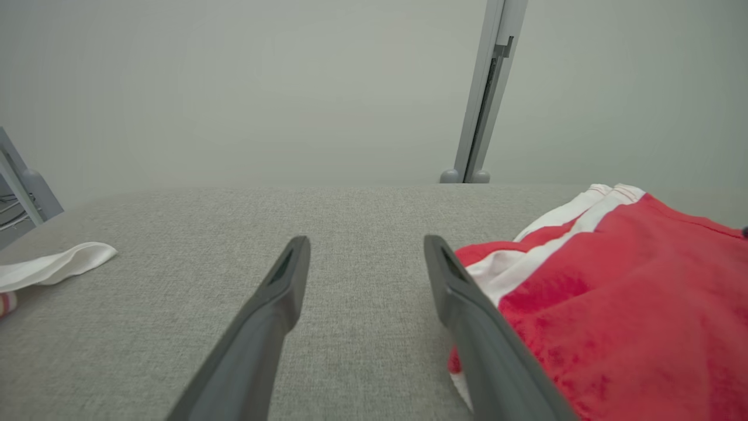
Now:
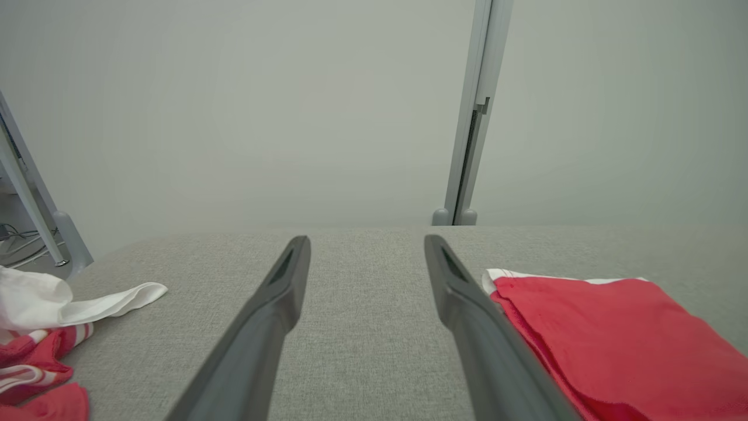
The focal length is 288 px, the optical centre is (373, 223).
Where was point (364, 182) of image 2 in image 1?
[366, 137]
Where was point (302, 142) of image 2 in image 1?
[295, 88]
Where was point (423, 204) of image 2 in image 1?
[432, 162]
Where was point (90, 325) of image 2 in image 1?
[10, 295]
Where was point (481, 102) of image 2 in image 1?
[503, 42]
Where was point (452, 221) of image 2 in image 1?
[463, 180]
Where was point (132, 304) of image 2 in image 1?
[69, 269]
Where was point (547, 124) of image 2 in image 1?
[576, 72]
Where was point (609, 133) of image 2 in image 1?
[645, 85]
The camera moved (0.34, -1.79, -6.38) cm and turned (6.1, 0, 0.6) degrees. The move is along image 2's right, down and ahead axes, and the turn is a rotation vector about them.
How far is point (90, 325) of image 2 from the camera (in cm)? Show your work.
In image 1: (10, 295)
Lens distortion: too large to triangulate
Estimated depth ≈ 22.4 cm
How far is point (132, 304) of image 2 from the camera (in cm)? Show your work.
In image 1: (69, 269)
Lens distortion: too large to triangulate
Estimated depth ≈ 25.2 cm
